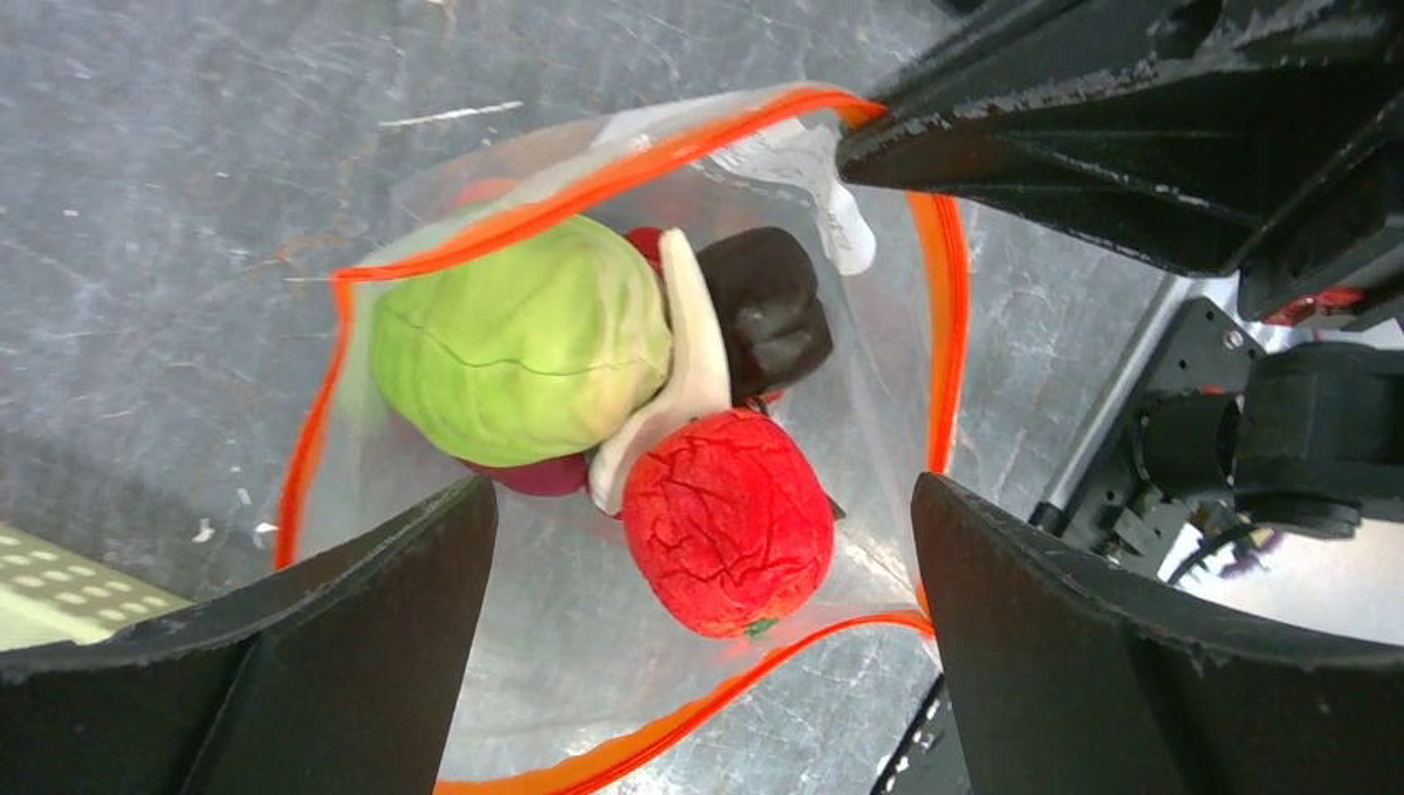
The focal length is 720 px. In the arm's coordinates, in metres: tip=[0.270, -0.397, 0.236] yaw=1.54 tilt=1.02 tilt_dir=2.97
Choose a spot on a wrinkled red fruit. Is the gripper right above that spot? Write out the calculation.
Wrinkled red fruit: pixel (729, 517)
Where the gripper would land: (657, 487)
Gap right in the picture ≈ 0.018 m
Gap up in the picture ≈ -0.008 m
Picture right, in the arm's axes = (cos(yaw), sin(yaw)) = (cos(1.54), sin(1.54)) = (0.031, 1.000)
Picture up, in the arm's axes = (-sin(yaw), cos(yaw)) = (-1.000, 0.031)
Move = gap right * picture right + gap up * picture up = 0.018 * (0.031, 1.000) + (-0.008) * (-1.000, 0.031) = (0.009, 0.018) m
New position = tip + move = (0.270, -0.397) + (0.009, 0.018) = (0.279, -0.379) m
Length of the move = sqrt(0.009^2 + 0.018^2) = 0.02012 m
Lined up (within 0.02 m)? 0.02012 >= 0.02, so no
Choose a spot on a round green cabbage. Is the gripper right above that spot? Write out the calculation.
Round green cabbage: pixel (519, 338)
Where the gripper would land: (657, 487)
Gap right in the picture ≈ -0.041 m
Gap up in the picture ≈ 0.043 m
Picture right, in the arm's axes = (cos(yaw), sin(yaw)) = (cos(1.54), sin(1.54)) = (0.031, 1.000)
Picture up, in the arm's axes = (-sin(yaw), cos(yaw)) = (-1.000, 0.031)
Move = gap right * picture right + gap up * picture up = -0.041 * (0.031, 1.000) + 0.043 * (-1.000, 0.031) = (-0.044, -0.040) m
New position = tip + move = (0.270, -0.397) + (-0.044, -0.040) = (0.226, -0.437) m
Length of the move = sqrt((-0.044)^2 + (-0.040)^2) = 0.059 m
Lined up (within 0.02 m)? 0.059 >= 0.02, so no
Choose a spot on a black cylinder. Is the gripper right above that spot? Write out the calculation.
Black cylinder: pixel (1186, 443)
Where the gripper would land: (657, 487)
Gap right in the picture ≈ 0.316 m
Gap up in the picture ≈ 0.020 m
Picture right, in the arm's axes = (cos(yaw), sin(yaw)) = (cos(1.54), sin(1.54)) = (0.031, 1.000)
Picture up, in the arm's axes = (-sin(yaw), cos(yaw)) = (-1.000, 0.031)
Move = gap right * picture right + gap up * picture up = 0.316 * (0.031, 1.000) + 0.020 * (-1.000, 0.031) = (-0.010, 0.317) m
New position = tip + move = (0.270, -0.397) + (-0.010, 0.317) = (0.260, -0.080) m
Length of the move = sqrt((-0.010)^2 + 0.317^2) = 0.317 m
Lined up (within 0.02 m)? 0.317 >= 0.02, so no
